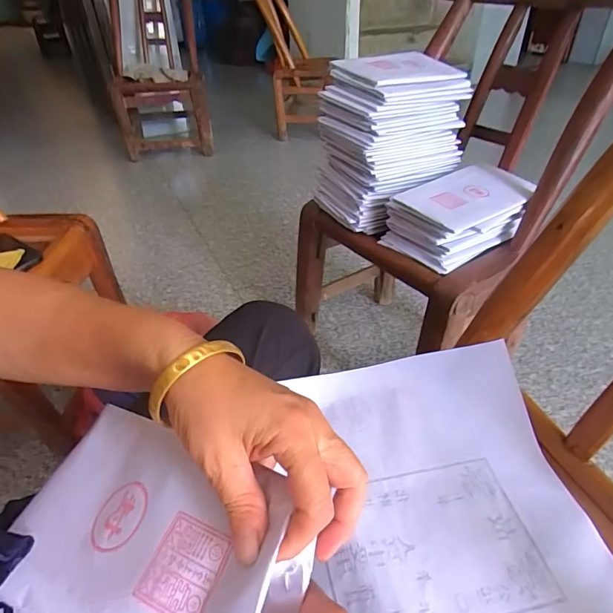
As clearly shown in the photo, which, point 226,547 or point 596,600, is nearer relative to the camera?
point 226,547

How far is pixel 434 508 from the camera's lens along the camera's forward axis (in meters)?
0.375

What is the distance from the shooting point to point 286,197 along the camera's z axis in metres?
1.575

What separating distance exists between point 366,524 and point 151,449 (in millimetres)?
194

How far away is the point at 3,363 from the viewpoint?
28.2cm

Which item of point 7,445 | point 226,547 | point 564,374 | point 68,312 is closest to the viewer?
point 226,547

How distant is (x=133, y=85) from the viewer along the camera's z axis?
1.766 metres

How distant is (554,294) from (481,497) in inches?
34.11

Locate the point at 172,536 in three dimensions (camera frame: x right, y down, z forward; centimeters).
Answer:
(-7.2, 12.4, 23.0)

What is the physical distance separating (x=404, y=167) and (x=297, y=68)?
154.1 centimetres

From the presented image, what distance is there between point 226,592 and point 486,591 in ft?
0.745

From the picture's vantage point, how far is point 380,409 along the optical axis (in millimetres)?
440

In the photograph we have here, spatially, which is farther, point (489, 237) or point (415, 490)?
point (489, 237)

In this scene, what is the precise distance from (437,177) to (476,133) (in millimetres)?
150

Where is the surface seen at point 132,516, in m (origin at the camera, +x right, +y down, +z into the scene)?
(-0.102, 0.123, 0.250)

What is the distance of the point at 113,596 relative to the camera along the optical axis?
8.75 inches

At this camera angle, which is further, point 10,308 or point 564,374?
point 564,374

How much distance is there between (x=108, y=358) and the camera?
0.250 m

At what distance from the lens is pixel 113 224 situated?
154.3 cm

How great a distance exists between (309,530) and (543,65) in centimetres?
78.9

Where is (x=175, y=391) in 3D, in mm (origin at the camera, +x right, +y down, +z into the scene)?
(-67, 43, 217)

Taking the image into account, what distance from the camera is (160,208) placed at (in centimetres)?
157.0

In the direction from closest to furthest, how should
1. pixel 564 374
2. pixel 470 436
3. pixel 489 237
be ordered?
pixel 470 436 < pixel 489 237 < pixel 564 374
